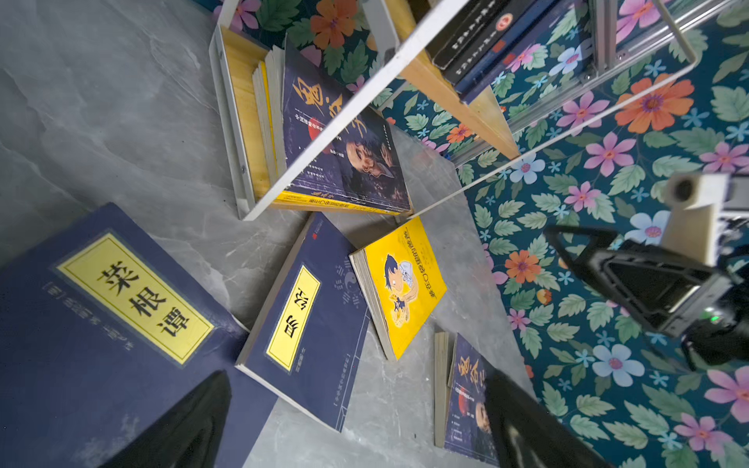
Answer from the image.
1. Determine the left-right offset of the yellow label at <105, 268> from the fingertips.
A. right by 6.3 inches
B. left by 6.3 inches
B. left by 6.3 inches
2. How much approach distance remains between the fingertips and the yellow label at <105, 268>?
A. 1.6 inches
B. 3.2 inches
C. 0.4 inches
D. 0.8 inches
B. 3.2 inches
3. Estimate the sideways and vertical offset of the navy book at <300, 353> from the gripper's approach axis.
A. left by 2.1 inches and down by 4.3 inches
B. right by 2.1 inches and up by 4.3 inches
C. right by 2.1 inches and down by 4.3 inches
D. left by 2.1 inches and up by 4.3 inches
A. left by 2.1 inches and down by 4.3 inches
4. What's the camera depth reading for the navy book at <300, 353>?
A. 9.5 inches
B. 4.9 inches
A. 9.5 inches
